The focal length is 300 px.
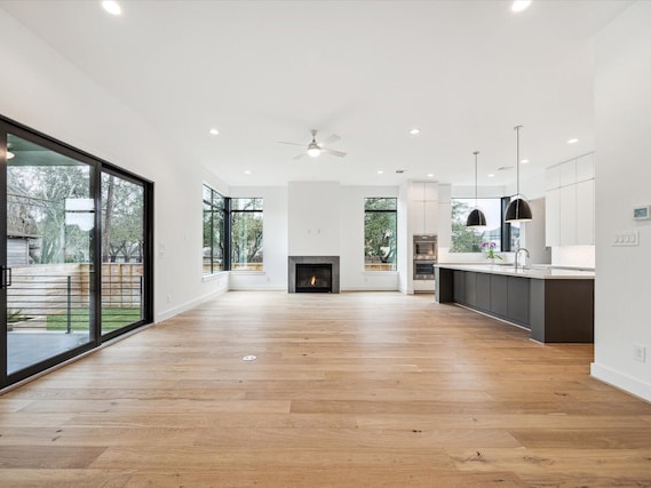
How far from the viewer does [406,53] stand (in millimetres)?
2833

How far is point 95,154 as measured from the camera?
126 inches

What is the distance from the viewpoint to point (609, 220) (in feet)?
8.47

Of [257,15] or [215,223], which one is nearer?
[257,15]

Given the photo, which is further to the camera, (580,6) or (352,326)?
(352,326)

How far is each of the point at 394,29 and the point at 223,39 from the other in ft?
4.79

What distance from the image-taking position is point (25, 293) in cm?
250

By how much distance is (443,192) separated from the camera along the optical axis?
8551mm

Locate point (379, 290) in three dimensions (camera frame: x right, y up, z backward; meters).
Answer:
(1.50, -1.33, -8.61)

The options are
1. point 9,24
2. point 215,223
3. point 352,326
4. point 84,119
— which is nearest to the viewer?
point 9,24

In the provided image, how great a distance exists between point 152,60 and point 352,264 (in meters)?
6.74

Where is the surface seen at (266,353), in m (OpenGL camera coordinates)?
(-0.65, -1.19, -3.24)

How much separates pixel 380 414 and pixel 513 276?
11.1 ft

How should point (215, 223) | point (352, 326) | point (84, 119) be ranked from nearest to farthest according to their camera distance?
point (84, 119)
point (352, 326)
point (215, 223)

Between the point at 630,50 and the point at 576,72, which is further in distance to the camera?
the point at 576,72

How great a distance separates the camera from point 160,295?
4596 mm

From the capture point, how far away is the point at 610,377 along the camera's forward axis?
2.59 m

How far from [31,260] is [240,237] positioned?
607cm

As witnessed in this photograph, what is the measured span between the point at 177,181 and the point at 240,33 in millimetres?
3383

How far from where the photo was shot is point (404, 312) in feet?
18.3

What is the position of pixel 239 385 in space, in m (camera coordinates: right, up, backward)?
(-0.71, -1.17, -2.45)

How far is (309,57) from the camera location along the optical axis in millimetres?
2869

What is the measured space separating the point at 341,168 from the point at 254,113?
10.4ft
